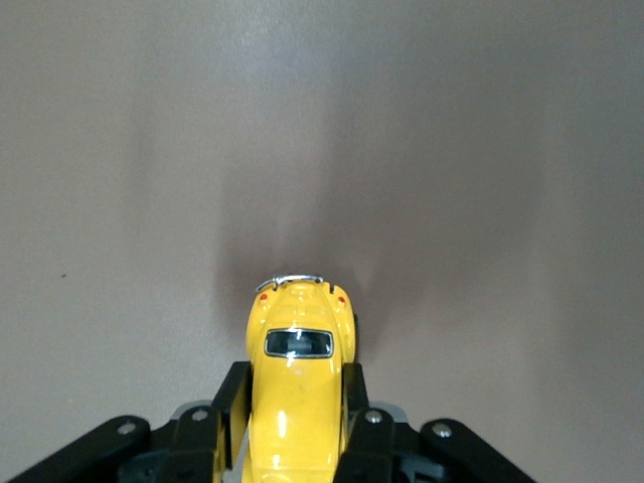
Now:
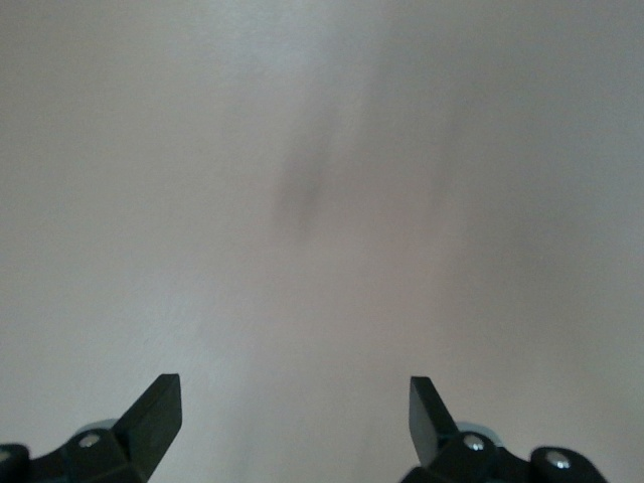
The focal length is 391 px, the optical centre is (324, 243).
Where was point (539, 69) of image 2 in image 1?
out of view
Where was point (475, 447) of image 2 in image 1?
on the gripper
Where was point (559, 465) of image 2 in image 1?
on the gripper
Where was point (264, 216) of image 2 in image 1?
[236, 17]
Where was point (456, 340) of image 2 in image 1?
[610, 207]
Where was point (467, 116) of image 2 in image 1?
out of view
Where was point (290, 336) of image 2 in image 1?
[308, 228]
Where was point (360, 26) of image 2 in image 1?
out of view
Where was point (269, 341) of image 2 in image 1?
[272, 241]
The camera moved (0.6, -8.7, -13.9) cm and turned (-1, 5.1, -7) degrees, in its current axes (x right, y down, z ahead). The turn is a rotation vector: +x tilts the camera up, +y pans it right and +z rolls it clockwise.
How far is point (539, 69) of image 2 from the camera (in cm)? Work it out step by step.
Match in image 1: out of view, so can't triangulate
Depth ≈ 31.3 cm
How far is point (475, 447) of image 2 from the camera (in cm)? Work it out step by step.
Match in image 1: it moves with the camera, so can't triangulate
Depth ≈ 10.1 cm
